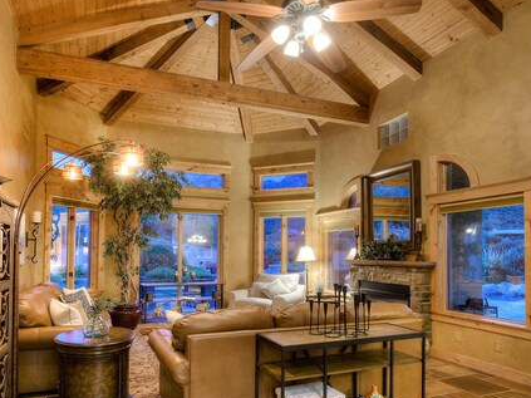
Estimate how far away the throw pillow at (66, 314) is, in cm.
410.5
